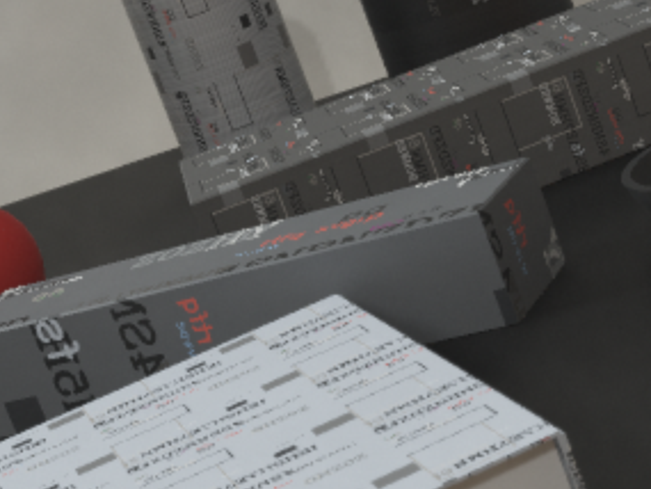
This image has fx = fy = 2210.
How far does the camera sit from the can at pixel (x=204, y=14) (inches)? Leave out the unit.

38.9

How far does the camera sit from the point at (x=441, y=410) (inches)? Leave out the unit.

20.1

How far does the camera sit from the box at pixel (x=478, y=115) (inches)? Leave out the unit.

29.8

How far does the camera sit from the point at (x=437, y=115) (inches)? Leave out the unit.

29.7

